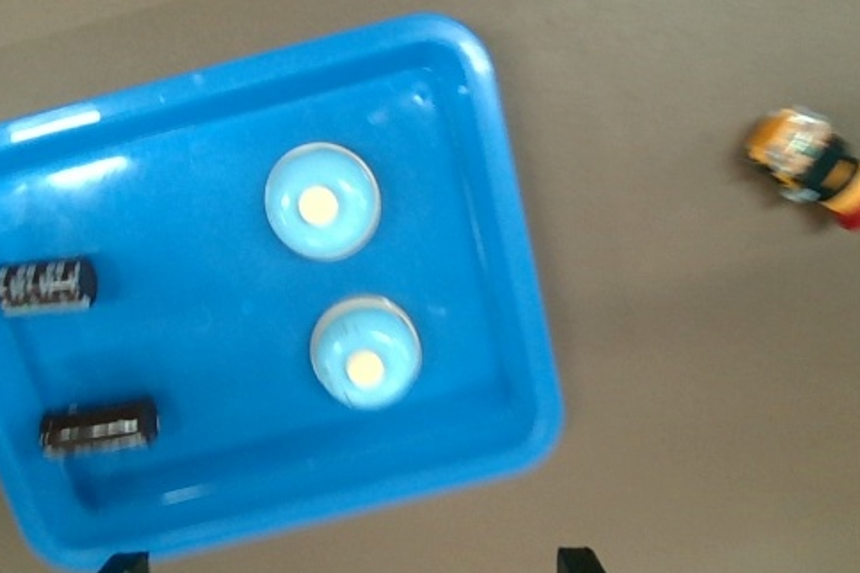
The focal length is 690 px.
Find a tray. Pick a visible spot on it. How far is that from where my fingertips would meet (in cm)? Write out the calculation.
Where the fingertips would meet: pixel (353, 563), depth ≈ 16.4 cm
Tray: pixel (524, 328), depth ≈ 39.2 cm
Ahead = object depth - fingertip depth = 39.2 - 16.4 = 22.8 cm
Right of the fingertips ≈ 8.2 cm
Down from the fingertips ≈ -5.1 cm
Straight-line distance = √(ahead² + right² + down²) = √(22.8² + 8.2² + (-5.1)²) = 24.8 cm
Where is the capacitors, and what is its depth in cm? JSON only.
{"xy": [47, 283], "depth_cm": 38.3}
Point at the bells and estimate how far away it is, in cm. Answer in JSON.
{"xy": [323, 201], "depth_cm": 36.0}
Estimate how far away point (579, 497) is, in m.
0.454
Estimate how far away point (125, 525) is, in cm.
43.6
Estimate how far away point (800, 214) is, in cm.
41.2
